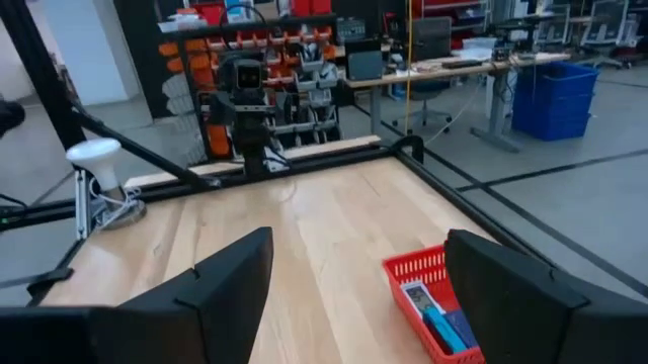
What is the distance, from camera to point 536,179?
2.380 m

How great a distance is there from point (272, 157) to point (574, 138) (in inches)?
128.29

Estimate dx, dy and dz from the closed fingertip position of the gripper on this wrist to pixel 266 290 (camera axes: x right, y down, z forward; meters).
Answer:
(-0.028, 0.014, -0.011)

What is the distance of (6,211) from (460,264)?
3.256ft

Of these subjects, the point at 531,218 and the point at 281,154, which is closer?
the point at 281,154

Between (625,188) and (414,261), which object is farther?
(625,188)

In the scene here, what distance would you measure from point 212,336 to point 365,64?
240.3cm

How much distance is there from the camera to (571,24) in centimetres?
526.4

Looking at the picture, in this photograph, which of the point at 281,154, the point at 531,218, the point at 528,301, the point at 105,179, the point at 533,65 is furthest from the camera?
the point at 533,65

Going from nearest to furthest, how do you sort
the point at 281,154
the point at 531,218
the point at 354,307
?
the point at 354,307 → the point at 281,154 → the point at 531,218

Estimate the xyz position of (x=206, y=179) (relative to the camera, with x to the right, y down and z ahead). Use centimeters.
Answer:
(-28.5, -1.1, 77.9)

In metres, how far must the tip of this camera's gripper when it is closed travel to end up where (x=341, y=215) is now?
0.533

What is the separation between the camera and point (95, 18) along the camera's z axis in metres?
4.351

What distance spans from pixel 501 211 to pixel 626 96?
332.7 cm

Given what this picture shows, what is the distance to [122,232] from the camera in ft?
2.173

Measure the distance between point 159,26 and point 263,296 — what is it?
2763 millimetres

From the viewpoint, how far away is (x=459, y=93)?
4342 millimetres

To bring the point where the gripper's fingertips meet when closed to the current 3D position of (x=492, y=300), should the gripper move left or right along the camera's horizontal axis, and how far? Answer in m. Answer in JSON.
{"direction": "right", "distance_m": 0.030}

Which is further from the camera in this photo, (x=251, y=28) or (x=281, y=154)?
(x=251, y=28)

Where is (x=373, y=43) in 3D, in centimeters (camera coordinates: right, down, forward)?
(32.8, -96.6, 224.6)

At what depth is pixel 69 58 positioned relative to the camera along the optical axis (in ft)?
14.662

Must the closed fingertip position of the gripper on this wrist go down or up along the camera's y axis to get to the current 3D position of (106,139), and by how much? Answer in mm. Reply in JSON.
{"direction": "up", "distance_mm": 112}

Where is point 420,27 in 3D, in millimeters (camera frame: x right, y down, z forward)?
(960, -1578, 3282)

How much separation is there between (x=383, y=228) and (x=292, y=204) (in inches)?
8.19

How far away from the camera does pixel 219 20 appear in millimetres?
2185

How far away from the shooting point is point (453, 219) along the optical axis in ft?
1.945

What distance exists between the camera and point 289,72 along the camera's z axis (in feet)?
7.516
